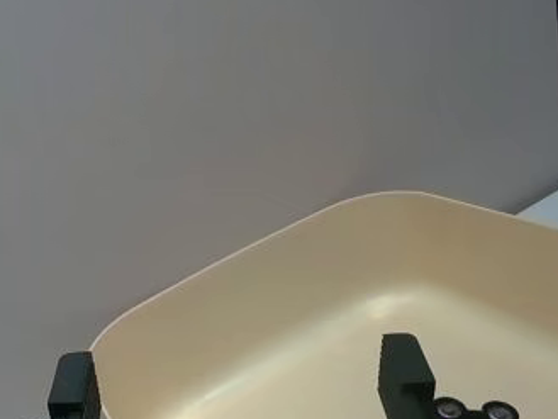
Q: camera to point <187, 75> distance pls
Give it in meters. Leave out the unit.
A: 0.378
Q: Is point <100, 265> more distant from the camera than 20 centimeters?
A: yes
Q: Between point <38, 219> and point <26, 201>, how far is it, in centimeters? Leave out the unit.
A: 1.2
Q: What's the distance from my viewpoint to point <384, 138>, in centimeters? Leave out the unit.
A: 46.8
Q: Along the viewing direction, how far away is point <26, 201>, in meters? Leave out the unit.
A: 0.343
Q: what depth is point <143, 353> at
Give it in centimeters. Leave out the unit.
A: 38.4
